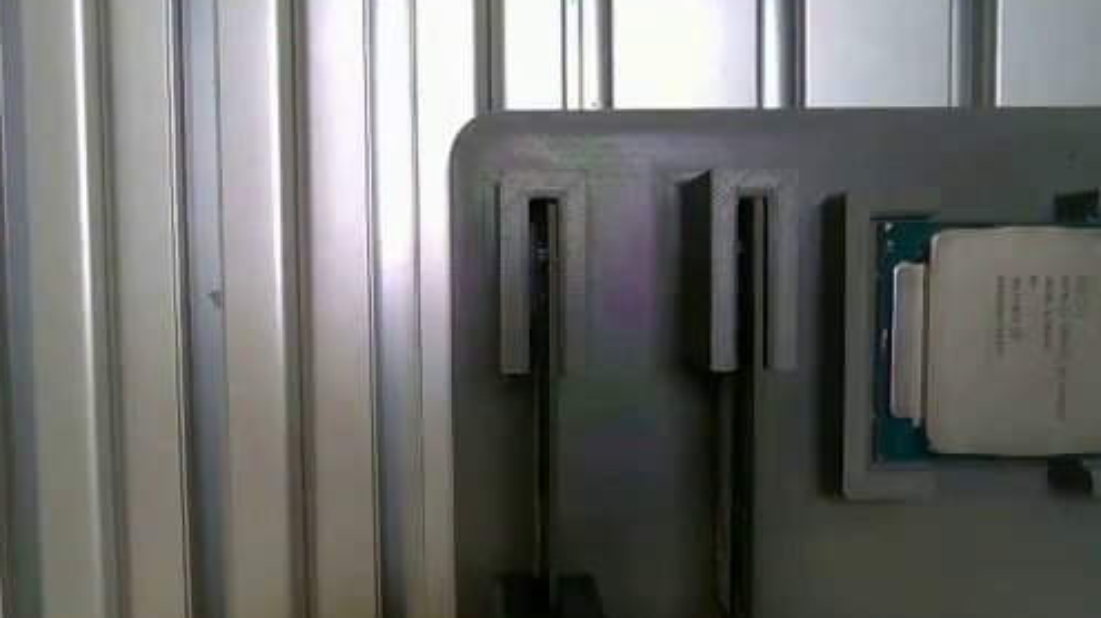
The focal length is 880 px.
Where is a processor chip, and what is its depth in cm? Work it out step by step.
Pixel: (1028, 301)
Edges: (1027, 227), (1027, 454)
Size in the image = 454 - 227 = 227 px
Actual size ≈ 4.1 cm
Depth = focal length × actual size / size in the image = 880 × 4.1 / 227 = 15.9 cm
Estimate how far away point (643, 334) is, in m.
0.17
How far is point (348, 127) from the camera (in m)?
0.18
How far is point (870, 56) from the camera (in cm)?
17.7
